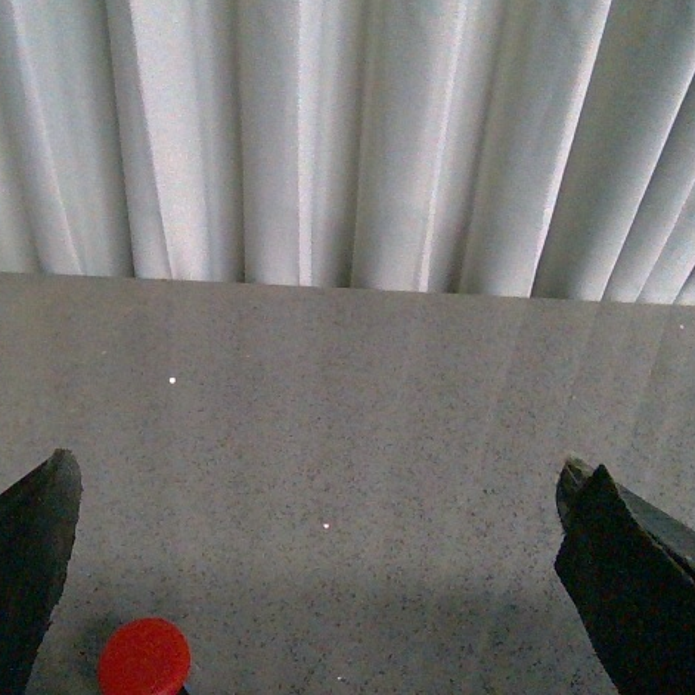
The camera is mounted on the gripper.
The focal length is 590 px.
- Find the round red cap. Give the pixel, then the depth in mm. If it isn't there, say "missing".
- <145, 658>, 246 millimeters
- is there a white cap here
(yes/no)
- No.
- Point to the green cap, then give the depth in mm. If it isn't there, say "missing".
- missing
